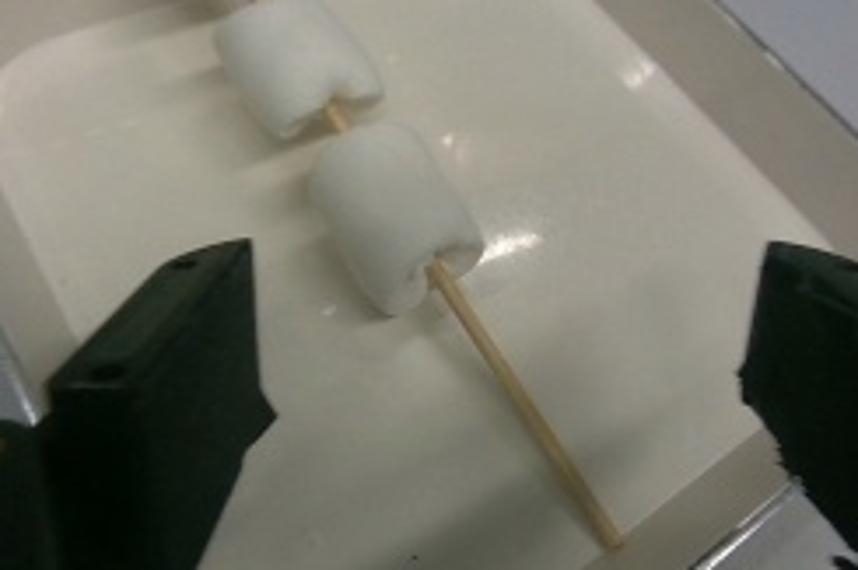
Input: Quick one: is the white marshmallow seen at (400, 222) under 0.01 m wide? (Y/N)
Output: N
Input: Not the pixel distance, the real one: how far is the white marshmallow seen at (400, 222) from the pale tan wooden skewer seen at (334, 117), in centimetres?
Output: 2.4 cm
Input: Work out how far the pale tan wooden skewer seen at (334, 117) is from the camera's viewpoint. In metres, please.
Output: 0.132 m
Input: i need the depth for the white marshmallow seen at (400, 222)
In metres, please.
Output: 0.123 m
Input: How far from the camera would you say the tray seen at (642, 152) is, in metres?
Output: 0.162 m
